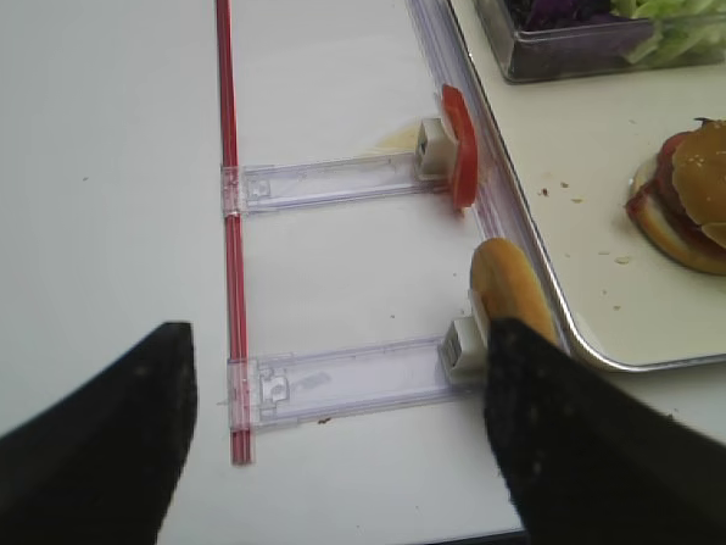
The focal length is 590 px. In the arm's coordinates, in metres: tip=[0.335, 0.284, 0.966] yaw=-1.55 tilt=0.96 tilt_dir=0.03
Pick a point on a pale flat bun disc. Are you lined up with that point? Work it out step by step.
Pale flat bun disc: pixel (509, 282)
Spot straight below the gripper: (341, 513)
Error right in the image ≈ 0.072 m
Error up in the image ≈ 0.077 m
Image right, in the arm's axes = (cos(yaw), sin(yaw)) = (cos(-1.55), sin(-1.55)) = (0.021, -1.000)
Image up, in the arm's axes = (-sin(yaw), cos(yaw)) = (1.000, 0.021)
Move = error right · image right + error up · image up = 0.072 · (0.021, -1.000) + 0.077 · (1.000, 0.021) = (0.079, -0.070) m
New position = tip + move = (0.335, 0.284) + (0.079, -0.070) = (0.414, 0.214) m
Length of the move = √(0.079² + (-0.070)²) = 0.106 m
Lined up (within 0.02 m)? 0.106 ≥ 0.02, so no
